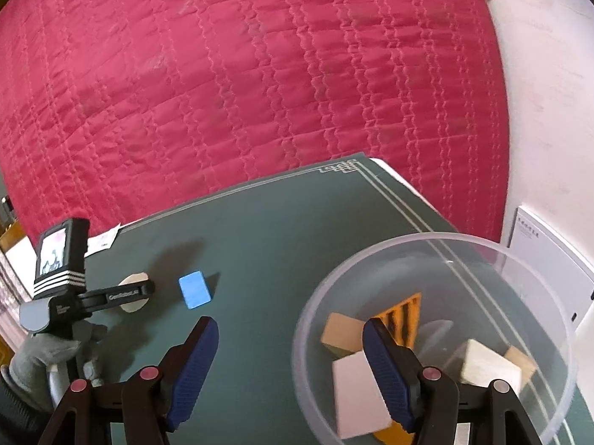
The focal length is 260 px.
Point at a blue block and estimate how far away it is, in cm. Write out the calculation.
Location: (192, 285)
Edge pixels: (189, 274), (200, 305)
Size in pixels = √((200 − 189)² + (305 − 274)²) = 33 px
Physical size ≈ 3.8 cm
Depth = focal length × physical size ÷ size in pixels = 260 × 3.8 ÷ 33 = 29.9 cm
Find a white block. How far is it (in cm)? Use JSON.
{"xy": [362, 411], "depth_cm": 12.4}
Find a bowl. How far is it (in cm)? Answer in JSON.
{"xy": [470, 281], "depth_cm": 20.7}
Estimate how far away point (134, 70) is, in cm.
41.8
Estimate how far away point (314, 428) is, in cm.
12.3
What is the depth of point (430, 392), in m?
0.06
